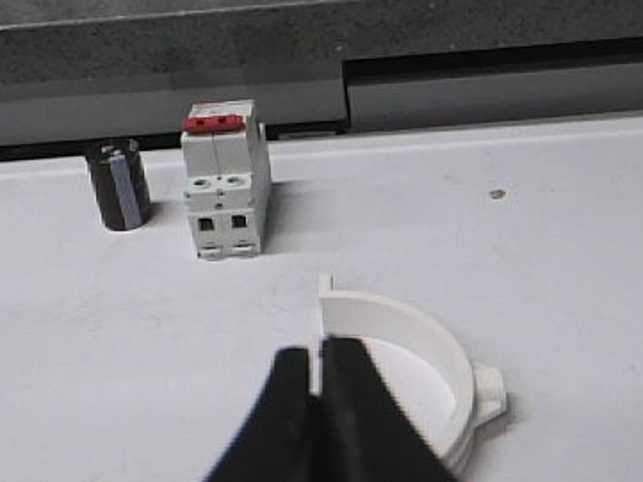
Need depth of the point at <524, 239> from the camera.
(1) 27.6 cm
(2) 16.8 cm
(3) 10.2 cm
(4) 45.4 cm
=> 4
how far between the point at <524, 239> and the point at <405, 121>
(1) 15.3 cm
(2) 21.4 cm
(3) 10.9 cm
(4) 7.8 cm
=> 1
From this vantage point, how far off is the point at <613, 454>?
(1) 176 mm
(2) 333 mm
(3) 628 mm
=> 2
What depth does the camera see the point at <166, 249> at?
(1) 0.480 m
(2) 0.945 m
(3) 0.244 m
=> 1
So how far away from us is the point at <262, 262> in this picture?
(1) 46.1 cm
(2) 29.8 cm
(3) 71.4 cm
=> 1
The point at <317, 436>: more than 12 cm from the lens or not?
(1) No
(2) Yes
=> 1
